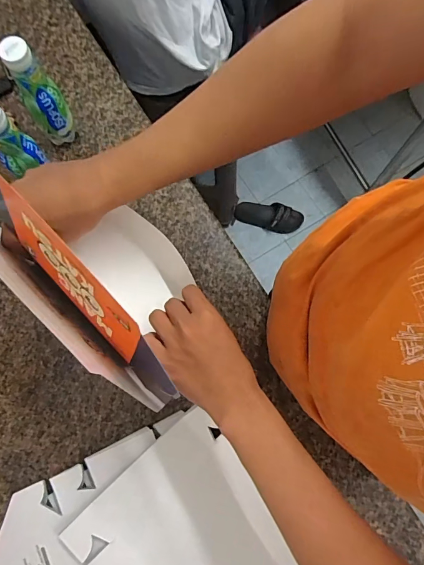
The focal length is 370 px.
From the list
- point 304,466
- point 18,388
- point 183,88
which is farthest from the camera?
point 183,88

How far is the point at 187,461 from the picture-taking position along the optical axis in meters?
0.515

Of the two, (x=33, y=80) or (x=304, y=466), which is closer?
(x=304, y=466)

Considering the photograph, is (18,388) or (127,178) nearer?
(127,178)

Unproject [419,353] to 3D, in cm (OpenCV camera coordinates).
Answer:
(15.7, 5.5, 27.8)

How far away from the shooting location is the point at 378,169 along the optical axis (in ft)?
5.205

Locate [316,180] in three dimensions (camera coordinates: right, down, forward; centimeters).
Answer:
(43.0, -41.3, 157.2)

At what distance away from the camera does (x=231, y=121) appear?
33.6 cm

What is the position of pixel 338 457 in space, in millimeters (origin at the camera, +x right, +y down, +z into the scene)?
(195, 271, 548)

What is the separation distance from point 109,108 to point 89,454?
61.4 cm

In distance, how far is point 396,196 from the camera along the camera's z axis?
40.8 cm

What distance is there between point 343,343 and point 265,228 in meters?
1.190

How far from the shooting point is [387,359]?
31.0cm

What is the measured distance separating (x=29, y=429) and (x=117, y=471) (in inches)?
6.40

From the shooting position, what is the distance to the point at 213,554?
1.583 ft

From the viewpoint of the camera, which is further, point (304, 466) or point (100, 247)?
point (100, 247)

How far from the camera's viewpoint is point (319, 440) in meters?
0.555

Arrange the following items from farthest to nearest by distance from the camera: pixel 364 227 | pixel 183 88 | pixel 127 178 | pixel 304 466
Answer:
pixel 183 88
pixel 364 227
pixel 127 178
pixel 304 466

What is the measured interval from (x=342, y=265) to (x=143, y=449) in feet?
1.233

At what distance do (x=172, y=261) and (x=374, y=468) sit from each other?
0.316 m

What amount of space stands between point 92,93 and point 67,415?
1.941 feet

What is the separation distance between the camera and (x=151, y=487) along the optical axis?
506 millimetres

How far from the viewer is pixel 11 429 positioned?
0.554 meters
